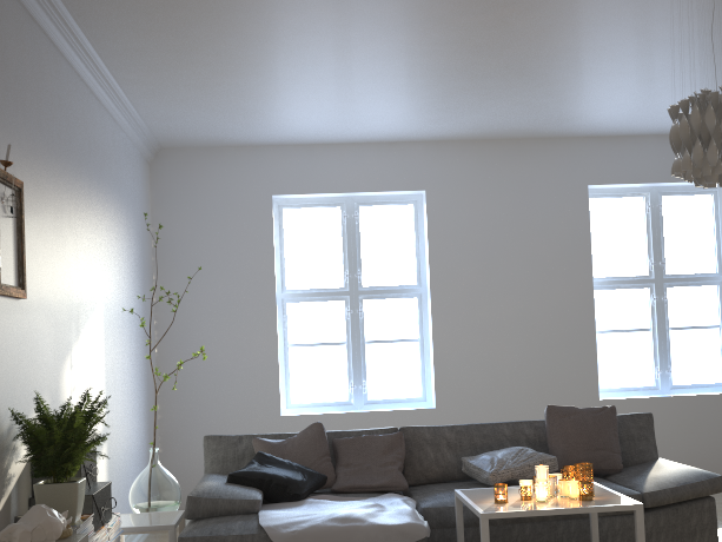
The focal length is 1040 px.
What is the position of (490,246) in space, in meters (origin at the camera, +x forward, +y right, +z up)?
(8.24, 1.03, 0.19)

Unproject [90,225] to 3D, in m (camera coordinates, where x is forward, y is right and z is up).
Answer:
(5.66, -1.45, 0.24)

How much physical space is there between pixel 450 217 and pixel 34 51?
4.25 m

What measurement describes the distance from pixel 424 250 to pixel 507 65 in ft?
8.45

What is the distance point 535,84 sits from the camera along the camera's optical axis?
6.55 m

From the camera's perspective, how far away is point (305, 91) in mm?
6502

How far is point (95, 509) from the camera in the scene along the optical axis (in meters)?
4.21

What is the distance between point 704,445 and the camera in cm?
822

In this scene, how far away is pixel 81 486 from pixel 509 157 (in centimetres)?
518

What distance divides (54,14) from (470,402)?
4597 millimetres

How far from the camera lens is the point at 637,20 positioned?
5308mm

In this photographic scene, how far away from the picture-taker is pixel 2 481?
380 cm

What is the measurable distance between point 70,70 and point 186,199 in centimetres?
284

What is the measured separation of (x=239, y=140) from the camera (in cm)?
794

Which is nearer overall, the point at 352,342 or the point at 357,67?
the point at 357,67

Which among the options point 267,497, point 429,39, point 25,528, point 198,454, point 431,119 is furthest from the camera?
point 198,454

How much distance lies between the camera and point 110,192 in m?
6.32

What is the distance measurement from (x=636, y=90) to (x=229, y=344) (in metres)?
3.54

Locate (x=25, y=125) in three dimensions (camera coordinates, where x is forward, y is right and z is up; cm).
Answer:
(437, -139, 60)

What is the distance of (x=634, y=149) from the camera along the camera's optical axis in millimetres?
8372

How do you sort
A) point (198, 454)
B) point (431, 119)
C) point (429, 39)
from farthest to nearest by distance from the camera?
point (198, 454)
point (431, 119)
point (429, 39)

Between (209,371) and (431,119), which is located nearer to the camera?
(431,119)
